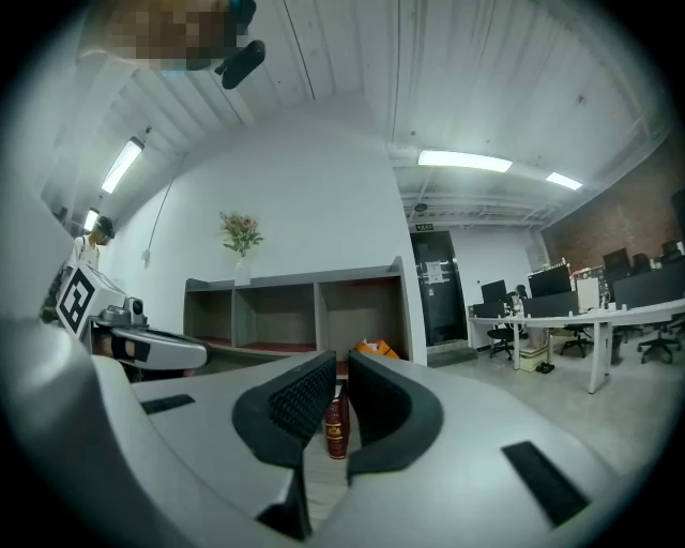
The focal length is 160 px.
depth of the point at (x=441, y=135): 1.33 meters.
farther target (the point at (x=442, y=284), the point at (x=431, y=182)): The point at (x=442, y=284).
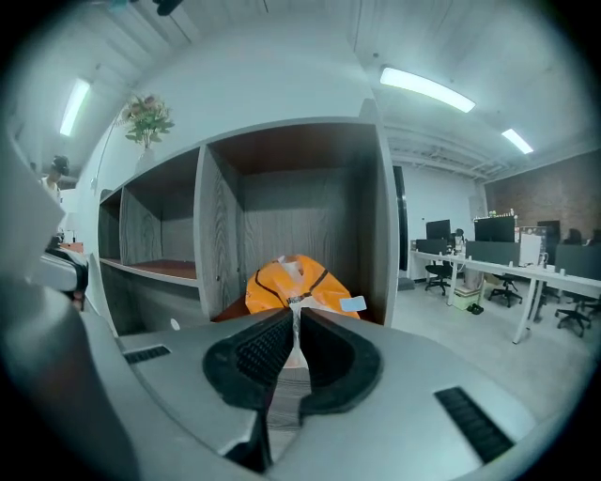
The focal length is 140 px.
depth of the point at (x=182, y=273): 0.21 meters.
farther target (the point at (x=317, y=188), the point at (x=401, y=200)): The point at (x=401, y=200).
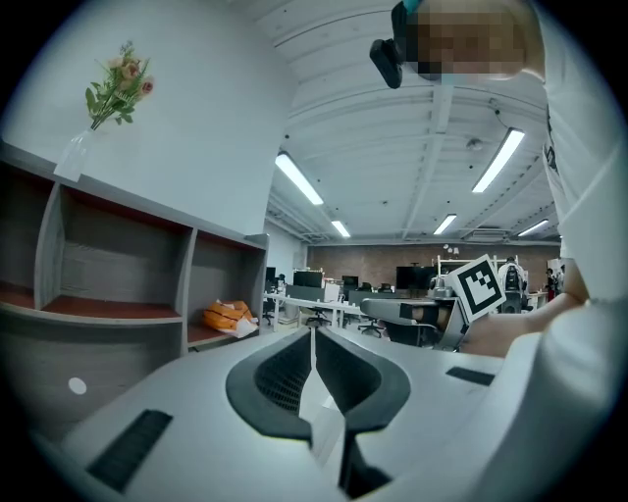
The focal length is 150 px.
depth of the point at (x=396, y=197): 2.80 meters.
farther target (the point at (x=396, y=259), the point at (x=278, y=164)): The point at (x=396, y=259).
